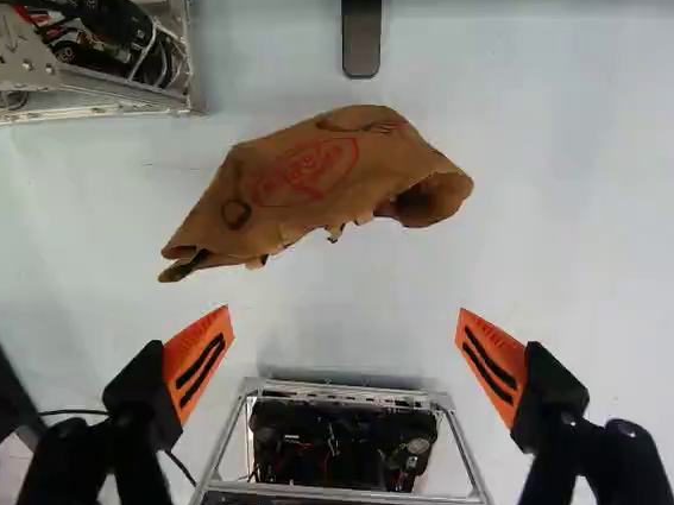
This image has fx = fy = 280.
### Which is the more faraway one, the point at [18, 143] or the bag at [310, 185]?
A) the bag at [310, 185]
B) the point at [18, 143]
B)

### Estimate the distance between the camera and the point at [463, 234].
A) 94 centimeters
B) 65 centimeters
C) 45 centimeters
B)

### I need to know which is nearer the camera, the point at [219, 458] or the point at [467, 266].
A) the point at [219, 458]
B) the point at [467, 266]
A)

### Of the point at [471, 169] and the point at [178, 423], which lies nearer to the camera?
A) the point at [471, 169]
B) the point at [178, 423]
B)

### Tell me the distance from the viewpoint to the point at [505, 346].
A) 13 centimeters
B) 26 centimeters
A)

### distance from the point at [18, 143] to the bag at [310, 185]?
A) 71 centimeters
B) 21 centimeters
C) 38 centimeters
A)

